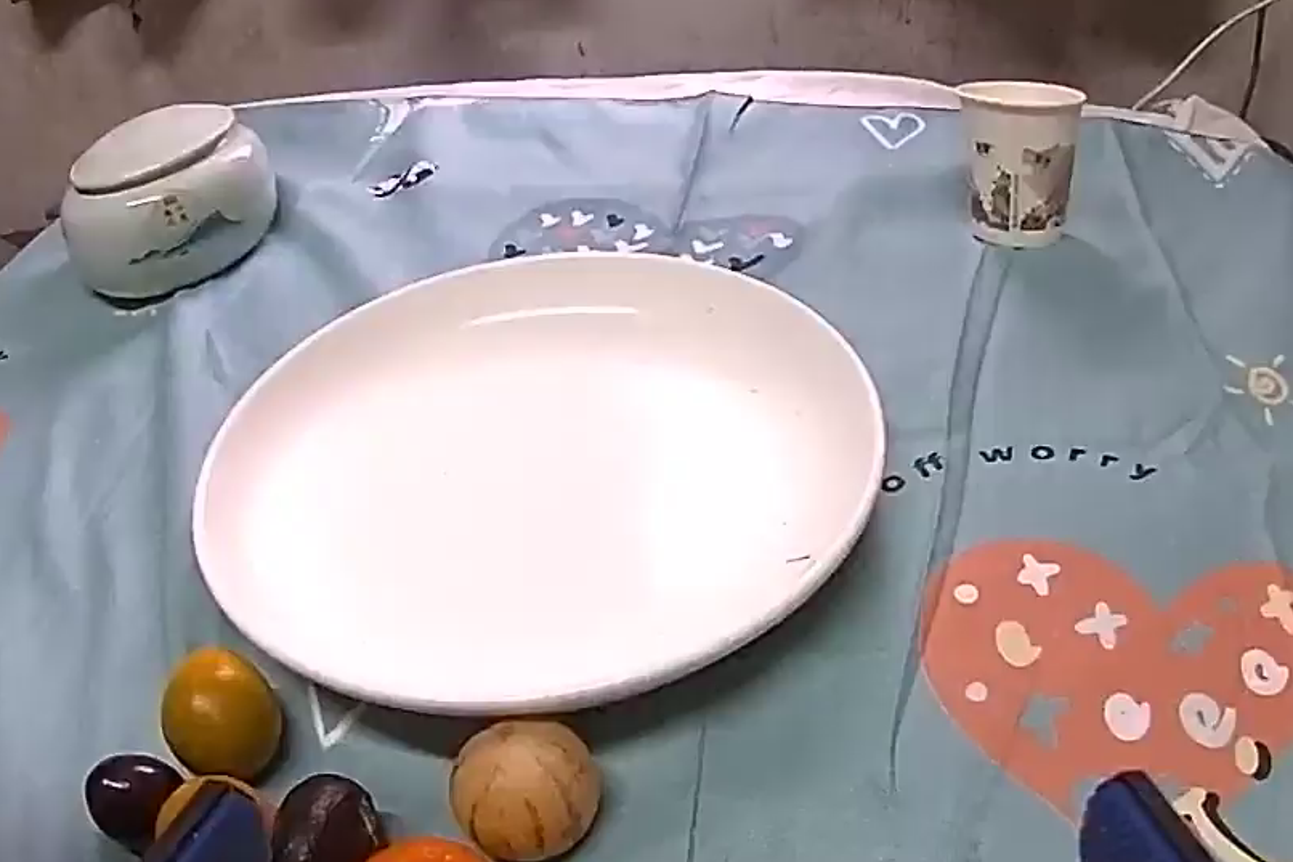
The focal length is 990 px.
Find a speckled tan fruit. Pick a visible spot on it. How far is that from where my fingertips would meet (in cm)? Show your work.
Where the fingertips would meet: pixel (687, 776), depth ≈ 12.9 cm
Speckled tan fruit: pixel (525, 785), depth ≈ 25.2 cm
Forward = object depth - fingertip depth = 25.2 - 12.9 = 12.3 cm
Right of the fingertips ≈ -4.2 cm
Down from the fingertips ≈ 3.8 cm
Straight-line distance = √(forward² + right² + down²) = √(12.3² + (-4.2)² + 3.8²) = 13.5 cm
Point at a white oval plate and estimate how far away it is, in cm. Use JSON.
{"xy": [551, 480], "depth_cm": 37.5}
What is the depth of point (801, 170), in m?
0.575
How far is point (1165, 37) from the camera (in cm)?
99.9
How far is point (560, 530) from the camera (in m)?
0.354
